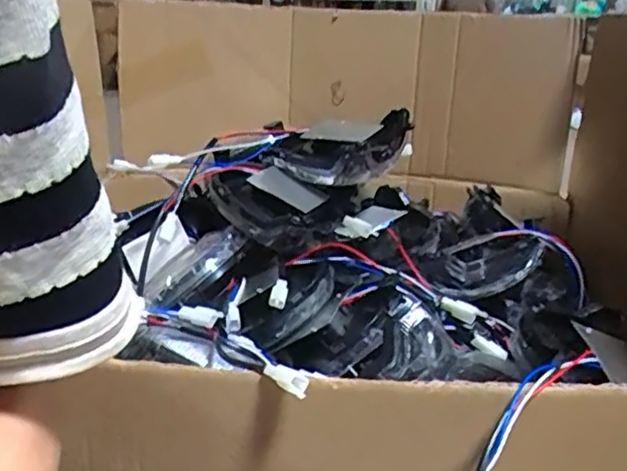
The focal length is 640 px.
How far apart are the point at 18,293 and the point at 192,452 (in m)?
0.222

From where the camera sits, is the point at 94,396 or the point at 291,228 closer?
the point at 94,396

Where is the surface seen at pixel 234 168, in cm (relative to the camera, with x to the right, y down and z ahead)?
(-8.0, -6.8, 65.0)

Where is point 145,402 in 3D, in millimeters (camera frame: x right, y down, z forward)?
(-109, 108, 415)

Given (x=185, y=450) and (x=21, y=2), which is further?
(x=185, y=450)

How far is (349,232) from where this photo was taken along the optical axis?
630 millimetres

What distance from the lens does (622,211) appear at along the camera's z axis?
72.2 cm

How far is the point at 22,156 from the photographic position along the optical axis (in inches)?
8.52

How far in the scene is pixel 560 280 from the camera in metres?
0.638

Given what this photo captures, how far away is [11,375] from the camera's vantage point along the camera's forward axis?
266 millimetres

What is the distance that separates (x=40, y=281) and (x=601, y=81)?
0.614 metres

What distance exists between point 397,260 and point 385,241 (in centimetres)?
7.1

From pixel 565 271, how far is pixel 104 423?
1.452ft

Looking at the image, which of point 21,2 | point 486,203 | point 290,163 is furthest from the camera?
point 486,203

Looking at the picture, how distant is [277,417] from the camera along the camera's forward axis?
39.9cm

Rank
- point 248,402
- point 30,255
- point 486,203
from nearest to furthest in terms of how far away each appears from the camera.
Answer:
point 30,255, point 248,402, point 486,203

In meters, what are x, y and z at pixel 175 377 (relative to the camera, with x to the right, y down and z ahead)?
(-0.087, 0.089, 0.405)

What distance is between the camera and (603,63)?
666 mm

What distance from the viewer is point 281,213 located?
594 mm

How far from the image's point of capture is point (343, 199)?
65.1 cm

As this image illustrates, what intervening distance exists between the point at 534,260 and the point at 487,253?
46mm

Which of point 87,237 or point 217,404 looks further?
point 217,404

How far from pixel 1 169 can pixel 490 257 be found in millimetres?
488
